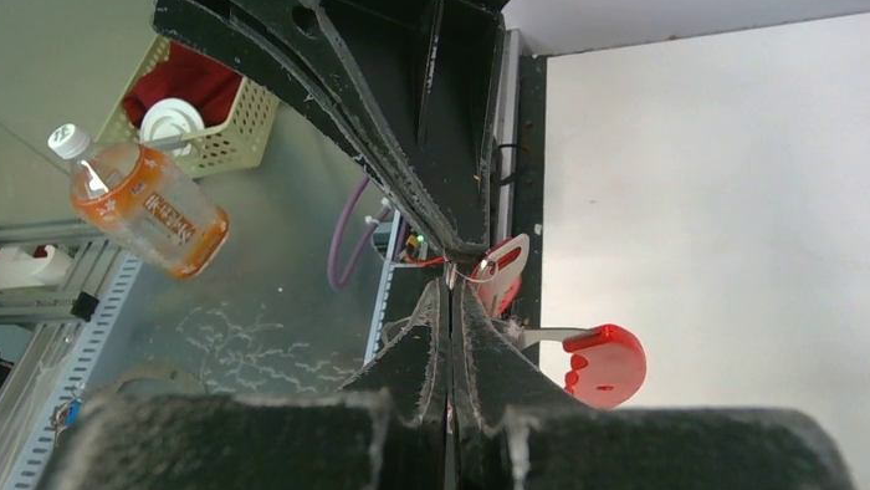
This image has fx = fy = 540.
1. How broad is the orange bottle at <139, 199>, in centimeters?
approx. 9.7 centimeters
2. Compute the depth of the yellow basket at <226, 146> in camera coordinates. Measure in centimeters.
approx. 67.2 centimeters
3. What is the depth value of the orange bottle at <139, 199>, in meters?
approx. 0.532 meters
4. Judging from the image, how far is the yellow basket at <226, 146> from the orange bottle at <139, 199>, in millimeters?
approx. 161 millimeters
